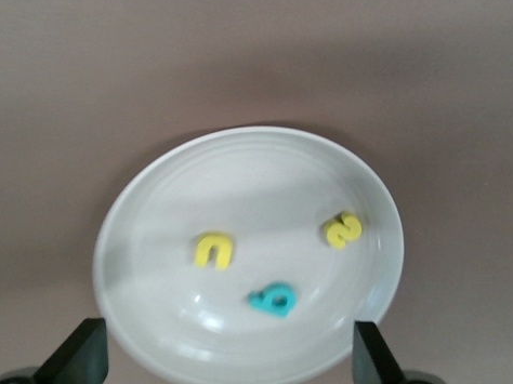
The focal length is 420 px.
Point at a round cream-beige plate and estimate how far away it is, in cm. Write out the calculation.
Location: (260, 176)
Edges: (93, 260), (403, 260)
Size in pixels = 403 - 93 = 310 px
Real size ≈ 20.0 cm
Depth = focal length · real size / size in pixels = 420 · 20.0 / 310 = 27.1 cm
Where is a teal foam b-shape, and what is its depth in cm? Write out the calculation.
Location: (273, 300)
Edges: (248, 300), (296, 300)
Size in pixels = 296 - 248 = 48 px
Real size ≈ 3.4 cm
Depth = focal length · real size / size in pixels = 420 · 3.4 / 48 = 29.8 cm
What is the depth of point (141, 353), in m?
0.28
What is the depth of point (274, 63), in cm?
25.2
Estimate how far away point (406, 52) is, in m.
0.26
